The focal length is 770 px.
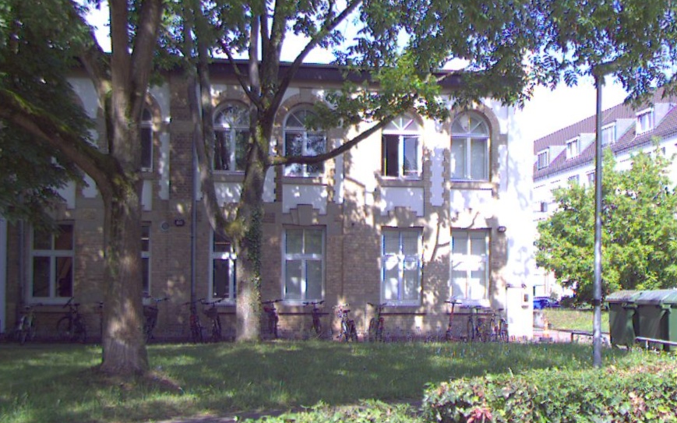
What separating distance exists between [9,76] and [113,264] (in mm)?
14705

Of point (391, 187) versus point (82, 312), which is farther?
point (391, 187)

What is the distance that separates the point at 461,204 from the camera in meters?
23.4

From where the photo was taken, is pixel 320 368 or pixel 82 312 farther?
pixel 82 312

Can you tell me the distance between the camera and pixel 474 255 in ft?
78.6

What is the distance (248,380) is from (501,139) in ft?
52.7

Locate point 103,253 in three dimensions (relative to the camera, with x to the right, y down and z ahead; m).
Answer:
(-6.70, 1.18, 22.13)

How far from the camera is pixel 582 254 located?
38515mm

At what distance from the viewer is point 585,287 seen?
40.8 metres

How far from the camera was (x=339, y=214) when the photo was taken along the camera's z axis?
22.9 meters

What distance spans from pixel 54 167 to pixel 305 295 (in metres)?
8.64

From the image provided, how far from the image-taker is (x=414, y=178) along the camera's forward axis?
914 inches

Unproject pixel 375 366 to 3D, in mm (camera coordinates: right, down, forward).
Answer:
(560, 2266, 11491)

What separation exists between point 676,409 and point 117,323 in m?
19.1

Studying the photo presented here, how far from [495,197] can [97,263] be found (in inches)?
468

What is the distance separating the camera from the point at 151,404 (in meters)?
7.69

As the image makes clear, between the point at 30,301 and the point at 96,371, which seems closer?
the point at 96,371

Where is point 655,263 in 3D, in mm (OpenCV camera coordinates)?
(15315, 2424, 36410)

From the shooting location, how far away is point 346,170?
23084 millimetres

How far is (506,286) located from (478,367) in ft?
41.9

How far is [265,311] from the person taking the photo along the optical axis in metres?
16.7

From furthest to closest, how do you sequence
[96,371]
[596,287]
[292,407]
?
1. [596,287]
2. [96,371]
3. [292,407]

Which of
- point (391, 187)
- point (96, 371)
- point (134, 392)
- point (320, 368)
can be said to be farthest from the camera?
point (391, 187)
